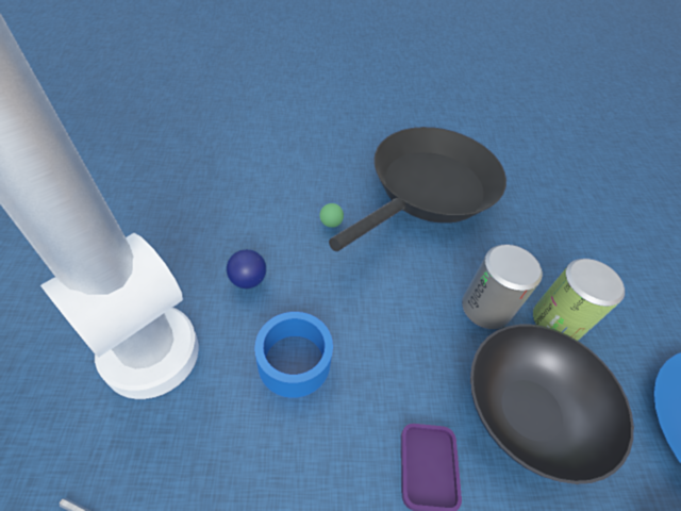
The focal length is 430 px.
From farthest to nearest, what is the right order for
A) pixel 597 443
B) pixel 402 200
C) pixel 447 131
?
1. pixel 447 131
2. pixel 402 200
3. pixel 597 443

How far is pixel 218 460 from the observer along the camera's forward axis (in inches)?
19.19

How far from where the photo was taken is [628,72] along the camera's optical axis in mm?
1158

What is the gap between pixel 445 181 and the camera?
0.813 meters

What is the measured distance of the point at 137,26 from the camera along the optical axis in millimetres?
1098

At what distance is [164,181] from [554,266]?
0.681 m

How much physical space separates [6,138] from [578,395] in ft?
2.140

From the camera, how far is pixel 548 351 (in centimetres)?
57.9

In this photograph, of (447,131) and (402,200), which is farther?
(447,131)

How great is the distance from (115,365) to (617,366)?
2.172 ft

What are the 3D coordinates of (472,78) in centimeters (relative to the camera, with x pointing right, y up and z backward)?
(33.0, 44.1, -107.2)

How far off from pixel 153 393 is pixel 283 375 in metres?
0.158

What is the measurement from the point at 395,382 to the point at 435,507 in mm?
147

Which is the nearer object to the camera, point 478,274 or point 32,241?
point 32,241

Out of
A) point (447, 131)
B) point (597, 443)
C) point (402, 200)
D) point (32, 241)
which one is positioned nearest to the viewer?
point (32, 241)

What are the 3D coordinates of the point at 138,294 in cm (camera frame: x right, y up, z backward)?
(-19.6, -3.8, -41.8)

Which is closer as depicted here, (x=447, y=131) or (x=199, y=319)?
(x=199, y=319)

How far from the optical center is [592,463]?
49.1 cm

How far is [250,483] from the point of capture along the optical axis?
0.475 m

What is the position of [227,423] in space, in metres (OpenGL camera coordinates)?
(-0.135, -0.200, -0.513)

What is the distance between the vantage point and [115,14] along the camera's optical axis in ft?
3.698

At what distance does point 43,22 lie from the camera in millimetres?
1069

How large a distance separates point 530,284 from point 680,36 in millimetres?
1347
